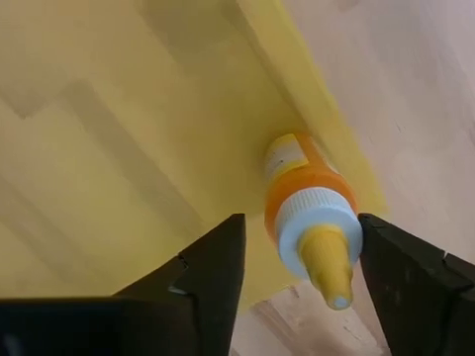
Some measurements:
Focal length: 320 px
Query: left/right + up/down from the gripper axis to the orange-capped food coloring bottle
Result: Right by 0.0 centimeters, up by 0.7 centimeters.
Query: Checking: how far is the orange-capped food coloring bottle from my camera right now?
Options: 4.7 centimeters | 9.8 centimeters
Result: 9.8 centimeters
